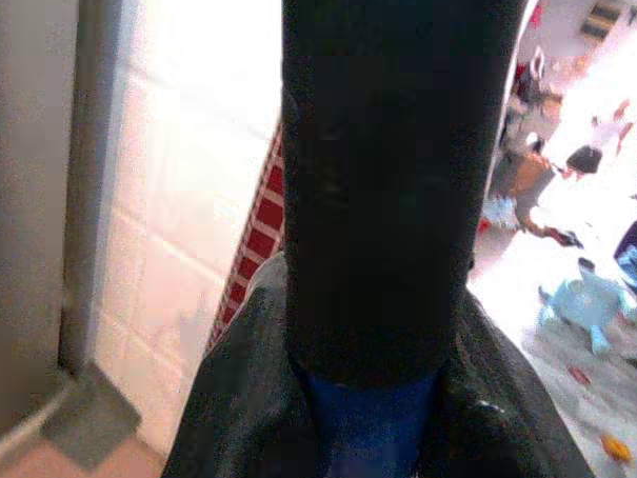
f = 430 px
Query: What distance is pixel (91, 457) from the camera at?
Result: 0.829 meters
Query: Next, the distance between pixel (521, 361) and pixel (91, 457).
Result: 0.992 meters
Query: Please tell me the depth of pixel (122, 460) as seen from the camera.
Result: 0.852 meters
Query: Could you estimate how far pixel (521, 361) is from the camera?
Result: 0.064 meters
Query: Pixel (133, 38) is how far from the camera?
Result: 0.616 meters
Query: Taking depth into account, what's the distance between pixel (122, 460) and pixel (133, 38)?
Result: 0.788 meters
